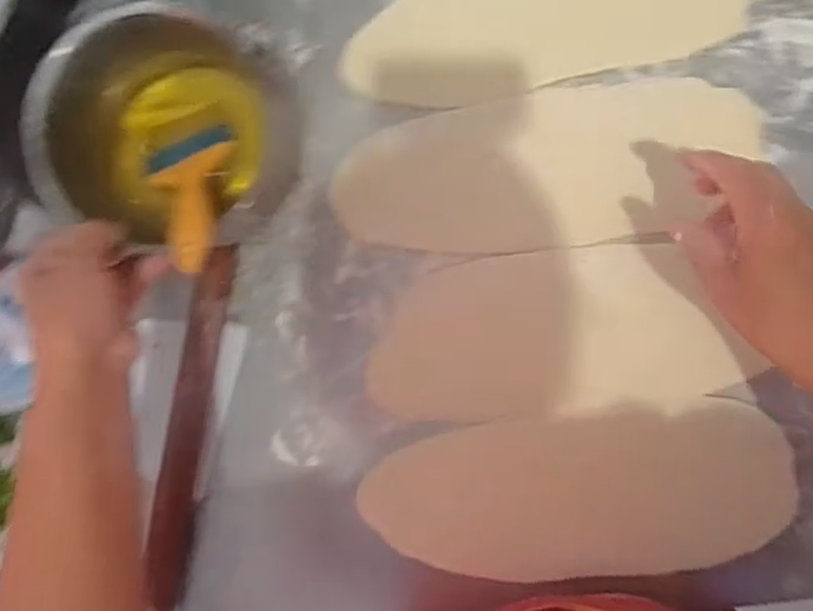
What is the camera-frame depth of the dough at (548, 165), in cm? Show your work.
Opposite edges: (331, 195), (762, 143)
Physical span across the line of sight ≈ 36.9 cm
Apparent span = √((762 − 331)² + (195 − 143)²) = 434 px
Focal length ≈ 690 px
Depth = focal length × physical span ÷ apparent span = 690 × 36.9 ÷ 434 = 58.7 cm
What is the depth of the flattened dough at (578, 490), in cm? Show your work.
Opposite edges: (361, 516), (794, 464)
Physical span across the line of sight ≈ 34.7 cm
Apparent span = √((794 − 361)² + (516 − 464)²) = 436 px
Depth = focal length × physical span ÷ apparent span = 690 × 34.7 ÷ 436 = 54.9 cm
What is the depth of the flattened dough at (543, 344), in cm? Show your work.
Opposite edges: (368, 393), (759, 354)
Physical span across the line of sight ≈ 32.1 cm
Apparent span = √((759 − 368)² + (393 − 354)²) = 393 px
Depth = focal length × physical span ÷ apparent span = 690 × 32.1 ÷ 393 = 56.4 cm
